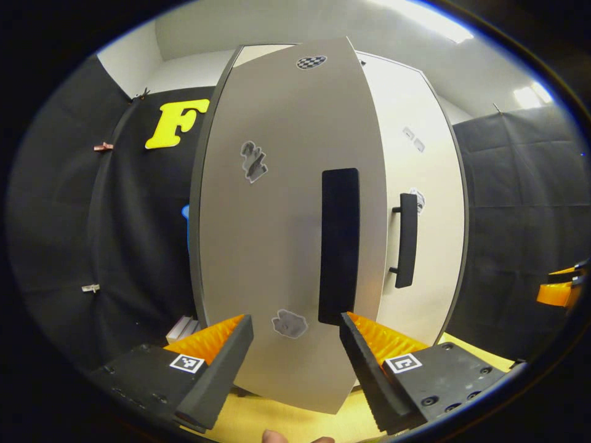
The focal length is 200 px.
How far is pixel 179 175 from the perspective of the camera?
0.712 meters

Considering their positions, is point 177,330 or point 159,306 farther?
point 159,306

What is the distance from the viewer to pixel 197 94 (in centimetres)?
75.1

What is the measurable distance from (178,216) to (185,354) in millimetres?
766

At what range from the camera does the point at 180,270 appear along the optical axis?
0.688 metres

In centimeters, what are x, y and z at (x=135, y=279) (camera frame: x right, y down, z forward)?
(-69.4, 28.3, 60.9)

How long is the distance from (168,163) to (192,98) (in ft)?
1.485

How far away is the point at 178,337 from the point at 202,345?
0.428 m

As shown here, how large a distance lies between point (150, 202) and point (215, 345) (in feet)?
2.710

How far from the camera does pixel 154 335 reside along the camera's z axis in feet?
1.972

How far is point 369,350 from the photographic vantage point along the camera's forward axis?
3.14 inches

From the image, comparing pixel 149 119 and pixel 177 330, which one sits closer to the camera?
pixel 177 330

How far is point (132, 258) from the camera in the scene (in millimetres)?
613

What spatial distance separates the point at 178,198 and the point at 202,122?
0.435 meters

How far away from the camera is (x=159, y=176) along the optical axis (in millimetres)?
682

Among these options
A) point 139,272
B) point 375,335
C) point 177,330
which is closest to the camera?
point 375,335

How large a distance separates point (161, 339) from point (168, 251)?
521 mm

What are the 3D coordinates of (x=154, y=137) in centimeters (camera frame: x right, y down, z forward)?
(-66.4, -45.4, 67.3)

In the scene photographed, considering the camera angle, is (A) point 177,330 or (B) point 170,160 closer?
(A) point 177,330

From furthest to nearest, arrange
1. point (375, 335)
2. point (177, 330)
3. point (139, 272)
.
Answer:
point (139, 272) > point (177, 330) > point (375, 335)

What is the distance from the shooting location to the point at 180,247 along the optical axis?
2.289 feet

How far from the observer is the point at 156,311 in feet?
2.057

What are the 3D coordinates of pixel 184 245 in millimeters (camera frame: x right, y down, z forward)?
(-449, 108, 705)
